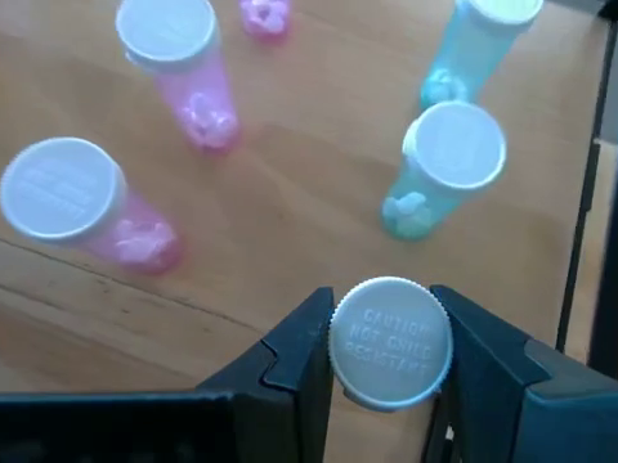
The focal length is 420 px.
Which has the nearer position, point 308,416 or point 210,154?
point 308,416

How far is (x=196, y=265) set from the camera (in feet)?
0.54

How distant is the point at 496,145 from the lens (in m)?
0.11

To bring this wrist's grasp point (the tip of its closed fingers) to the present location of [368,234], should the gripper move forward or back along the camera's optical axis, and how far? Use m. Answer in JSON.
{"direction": "forward", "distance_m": 0.059}

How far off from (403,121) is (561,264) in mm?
90

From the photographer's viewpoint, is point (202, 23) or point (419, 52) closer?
point (202, 23)

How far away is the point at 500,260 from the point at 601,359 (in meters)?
0.05

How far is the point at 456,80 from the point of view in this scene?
6.48 inches

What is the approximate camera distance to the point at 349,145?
0.18 metres

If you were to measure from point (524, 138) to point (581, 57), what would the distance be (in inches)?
2.24

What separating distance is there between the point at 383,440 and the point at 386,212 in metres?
0.19

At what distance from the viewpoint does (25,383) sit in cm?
29.5

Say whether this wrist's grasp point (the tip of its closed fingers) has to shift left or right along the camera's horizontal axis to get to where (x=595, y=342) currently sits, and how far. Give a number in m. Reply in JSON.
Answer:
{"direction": "right", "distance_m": 0.069}

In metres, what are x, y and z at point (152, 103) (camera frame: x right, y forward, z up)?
(-0.065, 0.181, 0.054)

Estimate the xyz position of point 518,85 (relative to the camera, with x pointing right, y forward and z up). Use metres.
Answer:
(0.098, 0.185, 0.068)

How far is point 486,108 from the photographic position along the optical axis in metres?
0.18

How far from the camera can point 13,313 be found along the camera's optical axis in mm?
308

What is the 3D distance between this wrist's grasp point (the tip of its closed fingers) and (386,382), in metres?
0.03

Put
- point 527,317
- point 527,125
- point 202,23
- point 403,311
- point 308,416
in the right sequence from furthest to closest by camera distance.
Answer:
1. point 527,125
2. point 527,317
3. point 202,23
4. point 403,311
5. point 308,416

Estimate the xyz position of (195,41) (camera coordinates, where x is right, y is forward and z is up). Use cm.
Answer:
(-3.1, 11.7, 5.2)

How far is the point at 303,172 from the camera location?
17.3 centimetres

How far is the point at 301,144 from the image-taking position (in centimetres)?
17.7

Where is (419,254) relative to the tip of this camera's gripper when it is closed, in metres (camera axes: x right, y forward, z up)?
(0.024, 0.057, 0.010)

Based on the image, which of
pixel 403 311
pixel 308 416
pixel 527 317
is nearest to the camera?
pixel 308 416

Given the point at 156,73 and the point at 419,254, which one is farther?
the point at 419,254

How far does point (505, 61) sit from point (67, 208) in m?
0.19
